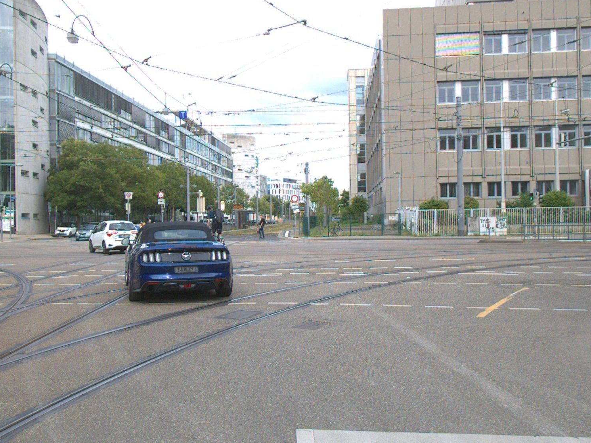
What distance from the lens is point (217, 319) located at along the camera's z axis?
9109mm

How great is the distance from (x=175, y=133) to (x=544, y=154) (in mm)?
46217

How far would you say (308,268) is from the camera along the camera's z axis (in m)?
17.6

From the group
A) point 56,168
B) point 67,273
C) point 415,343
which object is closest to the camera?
point 415,343

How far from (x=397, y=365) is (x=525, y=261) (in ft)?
44.8

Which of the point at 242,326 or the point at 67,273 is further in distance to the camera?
the point at 67,273

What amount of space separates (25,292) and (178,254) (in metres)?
4.48

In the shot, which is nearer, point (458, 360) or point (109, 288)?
point (458, 360)

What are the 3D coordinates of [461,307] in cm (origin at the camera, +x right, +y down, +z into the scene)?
(269, 133, 1054)

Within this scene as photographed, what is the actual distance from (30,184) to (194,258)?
2493 inches

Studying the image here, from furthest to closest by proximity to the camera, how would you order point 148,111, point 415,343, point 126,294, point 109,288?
point 148,111 → point 109,288 → point 126,294 → point 415,343

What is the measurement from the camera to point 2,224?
2542 inches

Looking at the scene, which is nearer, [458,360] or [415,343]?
[458,360]

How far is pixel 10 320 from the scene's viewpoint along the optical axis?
362 inches

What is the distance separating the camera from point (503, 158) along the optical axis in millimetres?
65599

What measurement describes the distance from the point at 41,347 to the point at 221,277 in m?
3.95

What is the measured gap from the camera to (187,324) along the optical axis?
8.68 metres

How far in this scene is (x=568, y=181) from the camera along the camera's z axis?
65.5 m

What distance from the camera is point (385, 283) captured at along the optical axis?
44.5ft

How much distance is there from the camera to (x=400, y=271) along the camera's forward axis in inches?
645

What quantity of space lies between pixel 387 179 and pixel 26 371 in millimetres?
61721

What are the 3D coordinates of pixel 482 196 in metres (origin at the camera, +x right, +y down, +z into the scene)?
(18.87, -2.43, 65.70)

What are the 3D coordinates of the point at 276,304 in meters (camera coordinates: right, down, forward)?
(-0.33, 1.32, 10.76)
